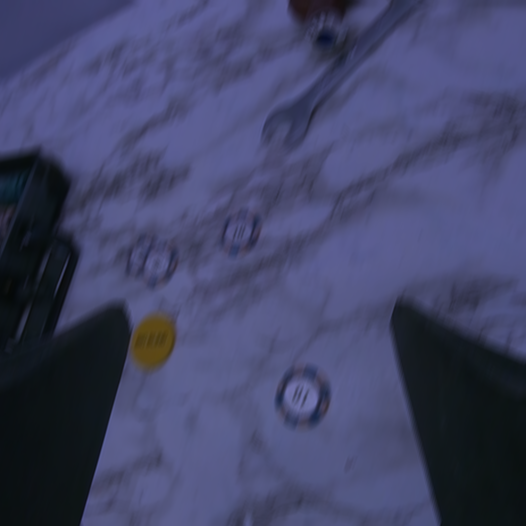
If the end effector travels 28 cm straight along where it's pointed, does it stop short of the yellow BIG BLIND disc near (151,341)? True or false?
False.
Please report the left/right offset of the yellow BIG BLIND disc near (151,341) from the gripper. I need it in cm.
Left by 10.4 cm.
